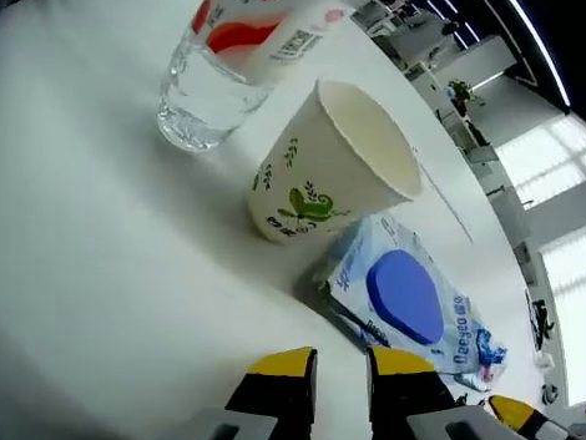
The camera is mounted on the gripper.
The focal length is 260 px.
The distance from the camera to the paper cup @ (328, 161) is 9.9 cm.
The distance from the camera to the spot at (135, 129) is 12.8 cm.
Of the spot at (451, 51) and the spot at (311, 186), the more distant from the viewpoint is the spot at (451, 51).
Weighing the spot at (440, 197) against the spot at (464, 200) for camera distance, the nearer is the spot at (440, 197).
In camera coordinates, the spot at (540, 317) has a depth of 96.7 cm.
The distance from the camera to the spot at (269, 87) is 11.9 cm.
